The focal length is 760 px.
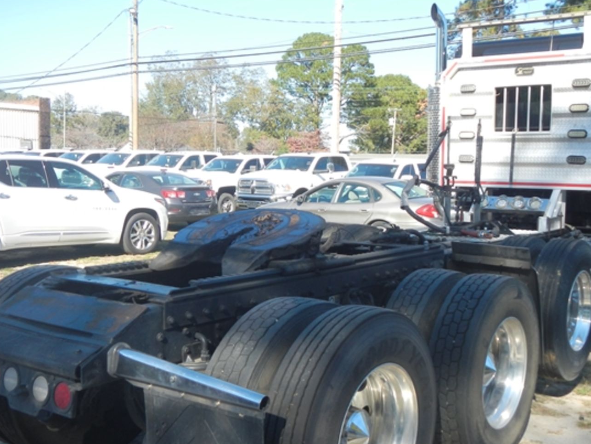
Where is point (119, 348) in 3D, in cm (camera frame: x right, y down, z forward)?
(-71, 51, 312)

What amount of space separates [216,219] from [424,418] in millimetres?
2027

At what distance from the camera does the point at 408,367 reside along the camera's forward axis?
3.46m

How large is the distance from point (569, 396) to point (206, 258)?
10.2ft

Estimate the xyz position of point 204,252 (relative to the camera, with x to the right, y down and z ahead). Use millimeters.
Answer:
(-549, 183, 4652)

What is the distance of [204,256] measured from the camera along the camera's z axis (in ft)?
15.3

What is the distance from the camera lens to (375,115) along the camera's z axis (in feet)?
225

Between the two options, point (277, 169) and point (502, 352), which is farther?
point (277, 169)

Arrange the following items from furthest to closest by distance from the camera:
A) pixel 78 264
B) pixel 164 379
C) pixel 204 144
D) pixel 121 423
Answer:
pixel 204 144 > pixel 78 264 > pixel 121 423 > pixel 164 379

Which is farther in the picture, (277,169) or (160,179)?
(277,169)

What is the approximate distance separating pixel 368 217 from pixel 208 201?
5.65 meters

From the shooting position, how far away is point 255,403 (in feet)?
8.56

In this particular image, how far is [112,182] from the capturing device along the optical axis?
17.2 m

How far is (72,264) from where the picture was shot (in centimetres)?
1244

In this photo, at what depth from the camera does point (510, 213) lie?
25.7 feet

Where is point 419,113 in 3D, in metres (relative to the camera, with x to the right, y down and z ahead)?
(10.73, -9.38, 65.83)

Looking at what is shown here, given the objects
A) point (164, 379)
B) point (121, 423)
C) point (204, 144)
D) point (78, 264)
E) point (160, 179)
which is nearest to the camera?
point (164, 379)

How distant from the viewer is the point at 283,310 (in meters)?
3.35

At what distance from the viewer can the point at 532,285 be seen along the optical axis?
213 inches

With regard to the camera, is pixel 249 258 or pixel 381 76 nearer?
pixel 249 258

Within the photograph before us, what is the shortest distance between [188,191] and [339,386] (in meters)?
14.8

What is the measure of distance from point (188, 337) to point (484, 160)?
5.14 m

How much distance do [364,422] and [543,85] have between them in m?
5.17
